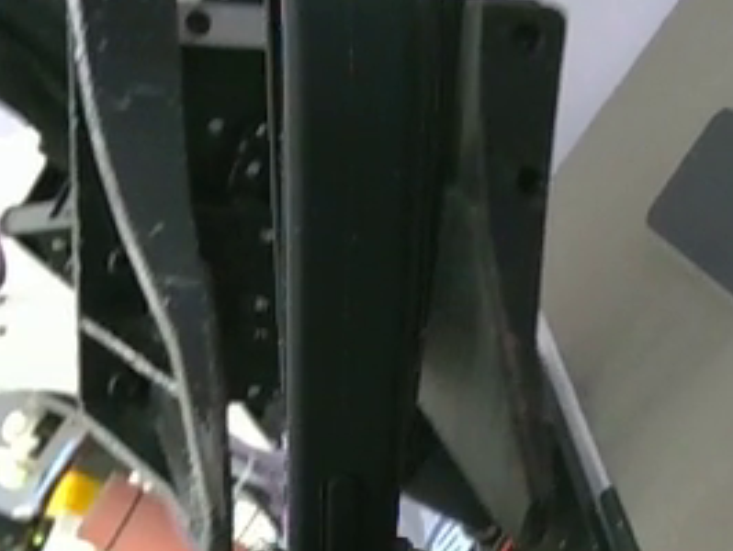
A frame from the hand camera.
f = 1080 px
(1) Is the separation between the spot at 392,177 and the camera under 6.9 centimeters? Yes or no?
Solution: no
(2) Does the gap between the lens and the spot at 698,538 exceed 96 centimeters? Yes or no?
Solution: no
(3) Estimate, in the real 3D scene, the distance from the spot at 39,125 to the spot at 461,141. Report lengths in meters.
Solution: I'd say 0.150 meters.
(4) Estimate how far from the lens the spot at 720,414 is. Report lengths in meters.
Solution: 0.426 meters from the camera.
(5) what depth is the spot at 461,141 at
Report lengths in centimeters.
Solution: Somewhere near 24.8 centimeters.
